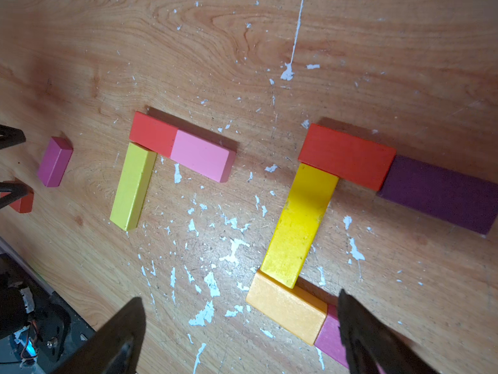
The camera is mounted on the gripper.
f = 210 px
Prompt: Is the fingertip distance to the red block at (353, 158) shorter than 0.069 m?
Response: nope

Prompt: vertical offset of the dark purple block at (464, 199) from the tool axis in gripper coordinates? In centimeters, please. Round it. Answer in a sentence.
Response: In the gripper's frame, the vertical correction needed to align with the dark purple block at (464, 199) is 2 cm up.

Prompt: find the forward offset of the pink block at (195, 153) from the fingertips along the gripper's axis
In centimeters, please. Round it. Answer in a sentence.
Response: Projected onto the approach axis, the distance from the fingertips to the pink block at (195, 153) comes to 13 cm.

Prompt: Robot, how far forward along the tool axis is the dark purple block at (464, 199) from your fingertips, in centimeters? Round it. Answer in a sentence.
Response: Along the tool axis, the dark purple block at (464, 199) sits beyond the tool tip by 5 cm.

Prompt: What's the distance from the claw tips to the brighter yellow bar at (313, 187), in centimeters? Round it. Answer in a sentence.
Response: The brighter yellow bar at (313, 187) sits 10 cm from the gripper's fingertips.

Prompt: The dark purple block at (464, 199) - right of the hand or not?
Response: yep

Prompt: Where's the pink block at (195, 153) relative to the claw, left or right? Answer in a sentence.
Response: Relative to the gripper, the pink block at (195, 153) is on the left.

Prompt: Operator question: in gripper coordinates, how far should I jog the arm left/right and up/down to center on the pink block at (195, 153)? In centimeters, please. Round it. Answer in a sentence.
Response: In the end effector's frame, pointing the fingers straight at the pink block at (195, 153) calls for a shift of 4 cm left and 2 cm up.

